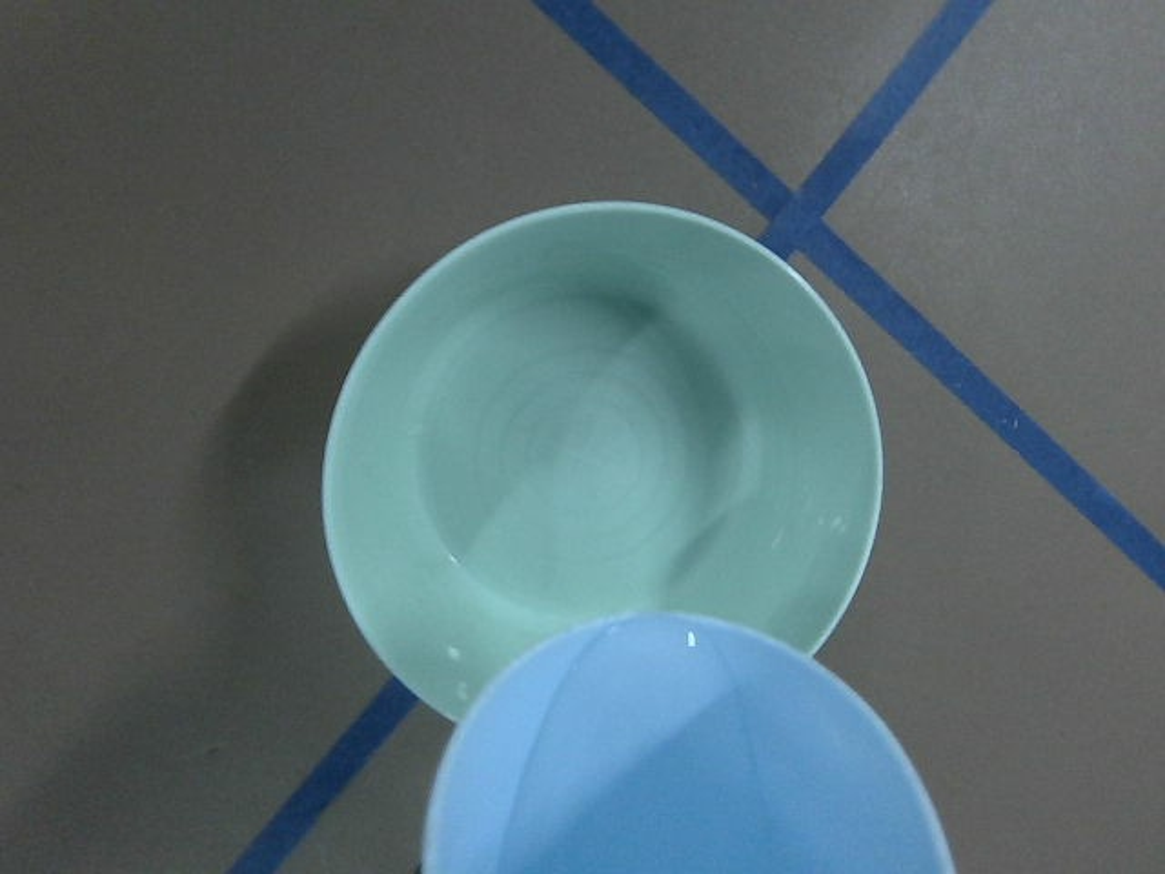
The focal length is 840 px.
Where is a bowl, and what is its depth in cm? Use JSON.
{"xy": [608, 414], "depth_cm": 21.5}
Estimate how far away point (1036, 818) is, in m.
0.25
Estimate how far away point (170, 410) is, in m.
0.20
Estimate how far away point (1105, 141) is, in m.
0.23
